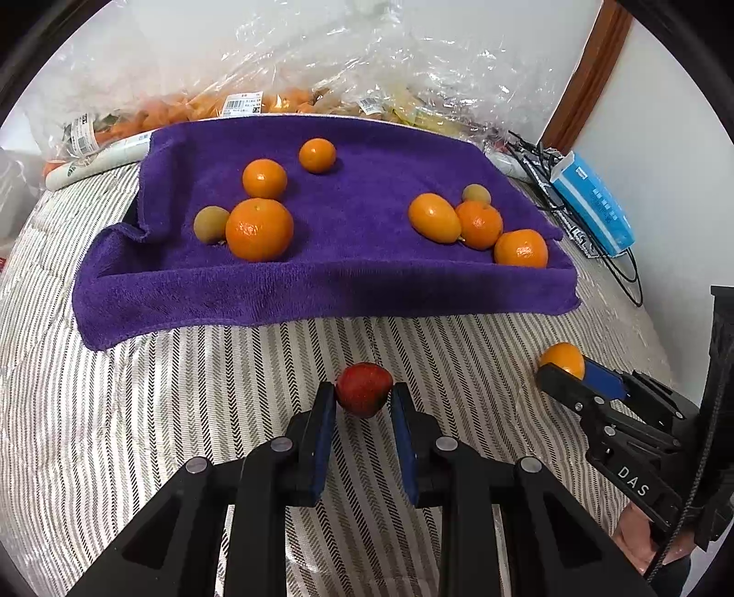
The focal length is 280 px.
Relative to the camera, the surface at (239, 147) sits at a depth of 21 cm.
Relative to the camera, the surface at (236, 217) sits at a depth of 14 cm.
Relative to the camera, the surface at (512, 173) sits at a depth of 33 cm.
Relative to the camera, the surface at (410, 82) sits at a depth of 27 cm.
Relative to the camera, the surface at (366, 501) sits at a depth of 11 cm.
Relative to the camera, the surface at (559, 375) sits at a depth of 14 cm.
